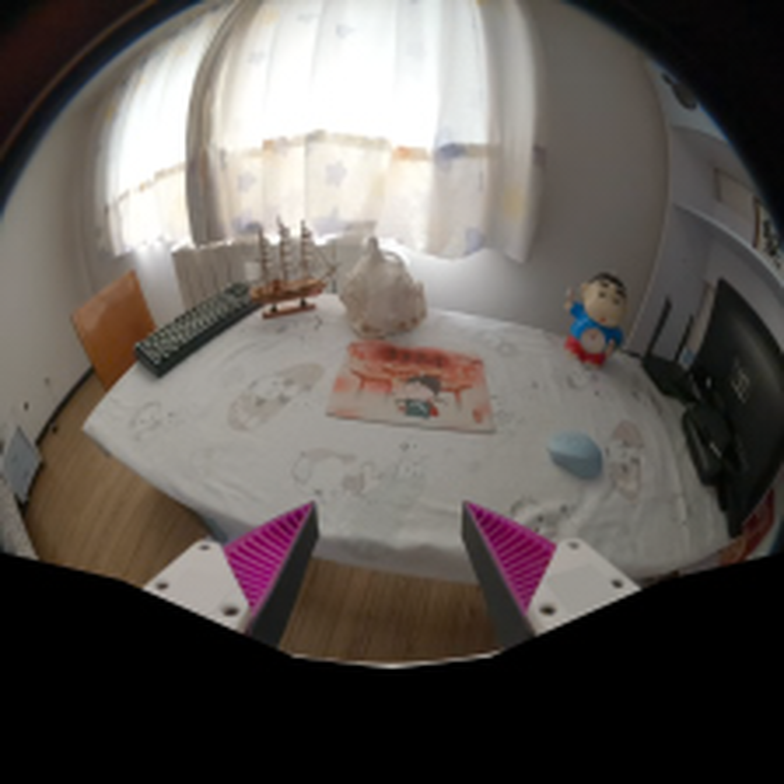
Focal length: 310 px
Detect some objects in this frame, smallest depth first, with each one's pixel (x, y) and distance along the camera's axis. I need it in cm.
- light blue computer mouse: [575, 453]; 38.9 cm
- black keyboard: [166, 348]; 49.8 cm
- cartoon boy figurine: [418, 397]; 50.1 cm
- cartoon boy figurine: [600, 306]; 51.5 cm
- red illustrated placemat: [383, 383]; 51.8 cm
- wooden model ship: [281, 281]; 62.3 cm

